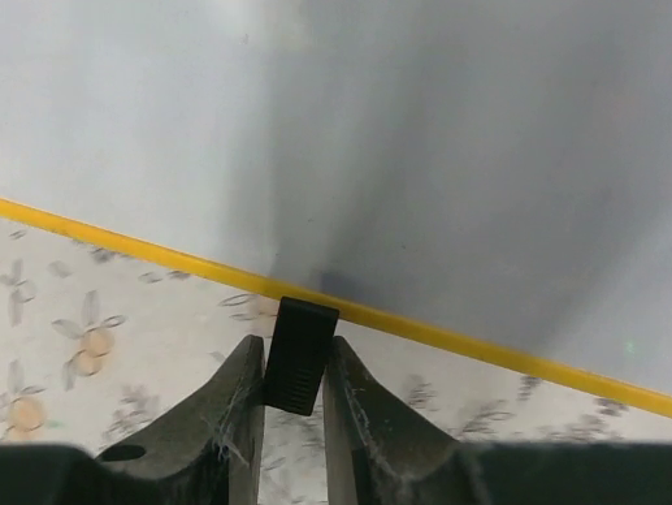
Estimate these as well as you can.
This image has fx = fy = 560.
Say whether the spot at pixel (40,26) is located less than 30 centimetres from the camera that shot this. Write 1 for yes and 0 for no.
1
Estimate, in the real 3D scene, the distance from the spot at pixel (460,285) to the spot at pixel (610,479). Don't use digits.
Fourteen centimetres.
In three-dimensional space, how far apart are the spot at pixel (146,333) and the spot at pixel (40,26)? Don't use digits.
Eleven centimetres.
